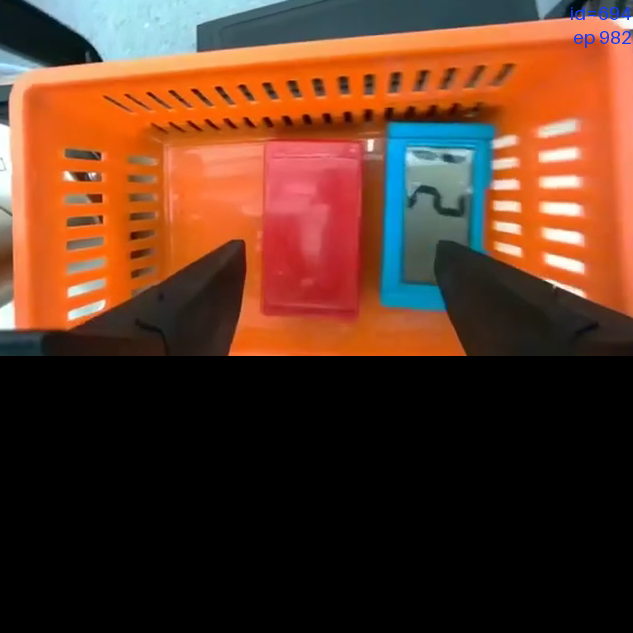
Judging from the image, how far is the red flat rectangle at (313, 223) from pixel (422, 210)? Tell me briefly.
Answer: Looks like 0.04m.
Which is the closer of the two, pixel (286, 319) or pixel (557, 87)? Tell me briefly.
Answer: Pixel (557, 87).
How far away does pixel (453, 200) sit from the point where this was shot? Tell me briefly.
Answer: 0.12m.
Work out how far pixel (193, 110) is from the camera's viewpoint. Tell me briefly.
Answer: Close to 0.12m.
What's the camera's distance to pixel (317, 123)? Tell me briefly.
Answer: Estimated at 0.14m.
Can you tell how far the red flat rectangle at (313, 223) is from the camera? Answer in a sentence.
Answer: It's about 0.12m away.
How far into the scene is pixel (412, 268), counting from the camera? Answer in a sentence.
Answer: That's 0.12m.
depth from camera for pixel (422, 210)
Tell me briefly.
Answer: About 0.12m.
